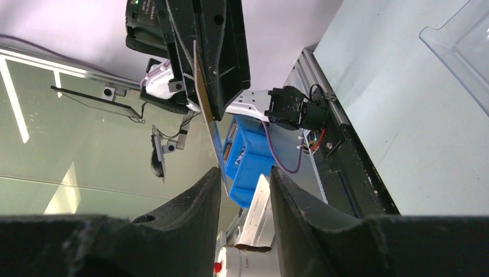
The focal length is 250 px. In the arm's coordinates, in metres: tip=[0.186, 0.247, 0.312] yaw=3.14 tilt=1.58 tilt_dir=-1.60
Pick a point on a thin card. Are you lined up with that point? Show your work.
Thin card: pixel (210, 118)
Where the gripper would land if lowered vertically: right of the picture
Error right in the picture ≈ -0.008 m
Error up in the picture ≈ 0.040 m
Picture right, in the arm's axes = (cos(yaw), sin(yaw)) = (cos(3.14), sin(3.14)) = (-1.000, 0.002)
Picture up, in the arm's axes = (-sin(yaw), cos(yaw)) = (-0.002, -1.000)
Move = error right × picture right + error up × picture up = -0.008 × (-1.000, 0.002) + 0.040 × (-0.002, -1.000) = (0.008, -0.040) m
New position = tip + move = (0.186, 0.247) + (0.008, -0.040) = (0.194, 0.207) m
Distance to move = √(0.008² + (-0.040)²) = 0.041 m
Lined up (within 0.02 m)? 0.041 ≥ 0.02, so no
